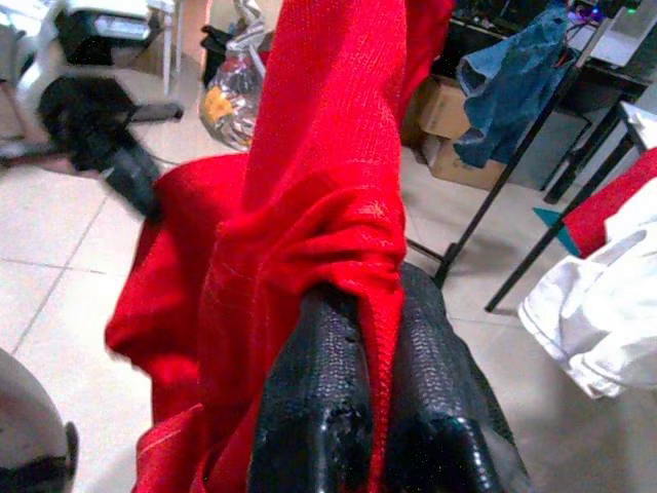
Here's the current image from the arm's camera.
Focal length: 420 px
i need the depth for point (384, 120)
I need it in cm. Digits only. 9.3
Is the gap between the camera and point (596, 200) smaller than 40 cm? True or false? false
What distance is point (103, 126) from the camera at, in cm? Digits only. 25.6
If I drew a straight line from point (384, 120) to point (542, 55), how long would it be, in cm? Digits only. 107.6
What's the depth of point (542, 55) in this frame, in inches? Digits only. 37.8
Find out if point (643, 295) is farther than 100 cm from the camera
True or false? false
